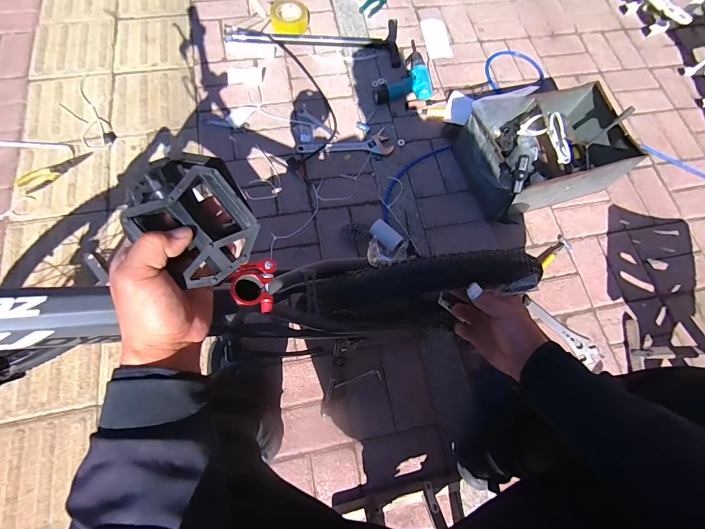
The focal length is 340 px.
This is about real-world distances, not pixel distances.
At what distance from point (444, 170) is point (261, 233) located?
1.857 feet

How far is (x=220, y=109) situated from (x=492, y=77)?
2.965 feet

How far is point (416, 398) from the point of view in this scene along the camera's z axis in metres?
0.82

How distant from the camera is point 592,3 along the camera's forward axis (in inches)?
51.90

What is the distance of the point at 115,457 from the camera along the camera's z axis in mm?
238

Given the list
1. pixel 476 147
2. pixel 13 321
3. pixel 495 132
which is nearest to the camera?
pixel 13 321

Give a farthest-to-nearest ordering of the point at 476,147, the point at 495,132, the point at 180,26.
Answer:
the point at 180,26, the point at 495,132, the point at 476,147

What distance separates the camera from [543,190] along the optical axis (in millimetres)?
881

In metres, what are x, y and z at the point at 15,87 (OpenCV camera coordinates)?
(-0.981, -0.515, 1.003)

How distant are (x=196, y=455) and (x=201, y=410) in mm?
33

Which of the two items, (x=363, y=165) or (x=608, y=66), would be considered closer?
(x=363, y=165)

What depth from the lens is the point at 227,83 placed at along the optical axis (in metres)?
1.07

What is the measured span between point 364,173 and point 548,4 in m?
1.04

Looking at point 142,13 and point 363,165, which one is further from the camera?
point 142,13

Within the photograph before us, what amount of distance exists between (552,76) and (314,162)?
2.931 feet

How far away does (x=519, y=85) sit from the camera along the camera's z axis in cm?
116.1

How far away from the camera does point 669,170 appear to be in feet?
3.54

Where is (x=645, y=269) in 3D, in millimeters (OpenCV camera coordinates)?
(822, 13, 967)

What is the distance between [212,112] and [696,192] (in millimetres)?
1489

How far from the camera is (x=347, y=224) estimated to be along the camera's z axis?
3.140 feet

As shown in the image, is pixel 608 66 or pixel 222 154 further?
pixel 608 66

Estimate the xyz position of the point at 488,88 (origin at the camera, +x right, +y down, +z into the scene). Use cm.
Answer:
(46.0, -59.2, 116.1)

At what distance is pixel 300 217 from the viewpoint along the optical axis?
0.96 m
